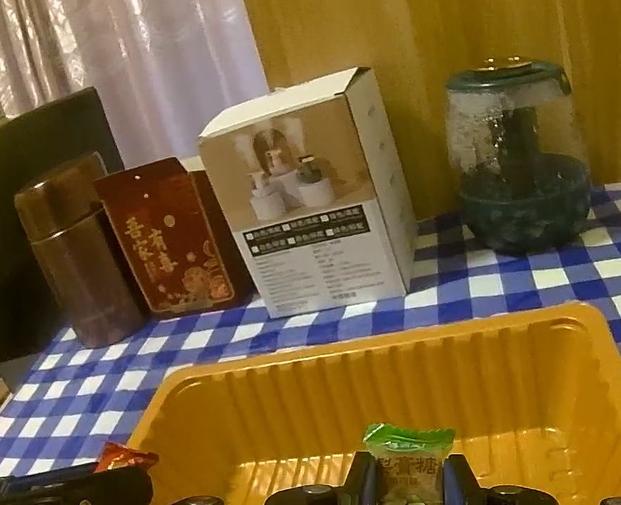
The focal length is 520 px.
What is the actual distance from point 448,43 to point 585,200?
0.21 metres

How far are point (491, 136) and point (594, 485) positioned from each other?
28.8 cm

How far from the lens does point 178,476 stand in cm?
29.4

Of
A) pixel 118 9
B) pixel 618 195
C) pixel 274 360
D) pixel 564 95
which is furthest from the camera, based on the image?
pixel 118 9

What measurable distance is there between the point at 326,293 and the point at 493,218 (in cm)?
16.2

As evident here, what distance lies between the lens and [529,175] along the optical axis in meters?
0.40

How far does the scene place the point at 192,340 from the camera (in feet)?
1.66

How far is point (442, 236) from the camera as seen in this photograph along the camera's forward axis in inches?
20.58

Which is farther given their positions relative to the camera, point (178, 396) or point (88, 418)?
point (88, 418)

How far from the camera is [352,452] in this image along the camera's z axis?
307mm

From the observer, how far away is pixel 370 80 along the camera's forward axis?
0.47 meters

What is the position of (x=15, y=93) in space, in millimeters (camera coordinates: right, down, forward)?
(-973, -545, 1455)

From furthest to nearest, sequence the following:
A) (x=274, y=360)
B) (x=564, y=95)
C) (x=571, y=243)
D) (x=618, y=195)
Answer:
1. (x=618, y=195)
2. (x=571, y=243)
3. (x=564, y=95)
4. (x=274, y=360)

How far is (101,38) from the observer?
1.41 metres

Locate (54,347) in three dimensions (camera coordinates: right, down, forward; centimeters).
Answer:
(-33.1, 10.6, 60.5)

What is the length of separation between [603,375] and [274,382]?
189mm

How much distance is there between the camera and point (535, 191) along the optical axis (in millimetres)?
409

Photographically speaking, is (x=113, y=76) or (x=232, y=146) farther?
(x=113, y=76)

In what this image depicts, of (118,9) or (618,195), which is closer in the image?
(618,195)

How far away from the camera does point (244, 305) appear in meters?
0.54

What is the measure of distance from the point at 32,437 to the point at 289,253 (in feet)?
1.02

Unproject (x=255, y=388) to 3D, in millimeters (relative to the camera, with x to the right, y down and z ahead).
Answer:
(-35, 83, 316)

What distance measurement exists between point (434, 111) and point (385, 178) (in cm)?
12.6
